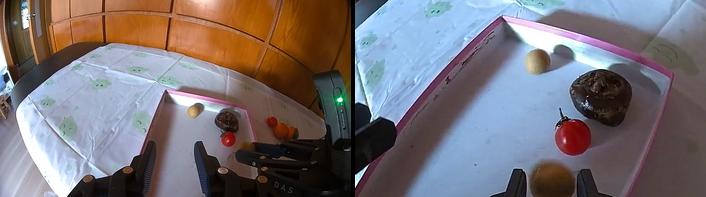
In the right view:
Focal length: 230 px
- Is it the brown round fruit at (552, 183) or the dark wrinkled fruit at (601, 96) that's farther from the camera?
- the dark wrinkled fruit
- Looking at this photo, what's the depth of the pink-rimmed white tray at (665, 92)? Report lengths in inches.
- 6.4 in
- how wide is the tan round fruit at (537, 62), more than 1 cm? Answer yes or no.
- yes
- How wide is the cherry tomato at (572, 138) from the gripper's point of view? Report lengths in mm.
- 28 mm
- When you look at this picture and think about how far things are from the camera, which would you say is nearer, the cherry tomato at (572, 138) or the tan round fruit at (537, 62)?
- the cherry tomato
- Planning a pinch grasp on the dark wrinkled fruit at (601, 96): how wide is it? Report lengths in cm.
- 4.8 cm
